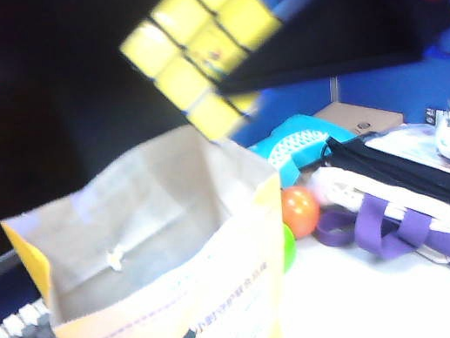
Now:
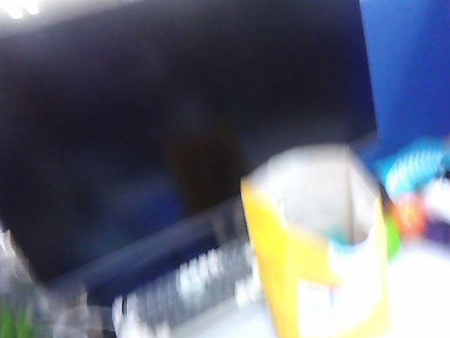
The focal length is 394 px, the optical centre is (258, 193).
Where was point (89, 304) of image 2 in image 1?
out of view
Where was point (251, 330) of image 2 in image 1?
out of view
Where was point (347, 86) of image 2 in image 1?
hidden
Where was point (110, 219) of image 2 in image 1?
out of view
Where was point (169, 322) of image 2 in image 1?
out of view
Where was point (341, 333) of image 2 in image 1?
out of view
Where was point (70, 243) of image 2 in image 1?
out of view
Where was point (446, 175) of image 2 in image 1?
[335, 160]
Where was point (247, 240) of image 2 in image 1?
hidden
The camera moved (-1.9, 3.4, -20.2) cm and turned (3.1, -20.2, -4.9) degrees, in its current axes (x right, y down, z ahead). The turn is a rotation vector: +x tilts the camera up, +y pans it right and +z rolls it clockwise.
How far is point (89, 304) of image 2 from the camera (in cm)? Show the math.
Match in image 1: out of view, so can't triangulate
Depth by eye ≈ 64.4 cm
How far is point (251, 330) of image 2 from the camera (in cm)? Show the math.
Match in image 1: out of view, so can't triangulate
Depth by eye ≈ 62.4 cm
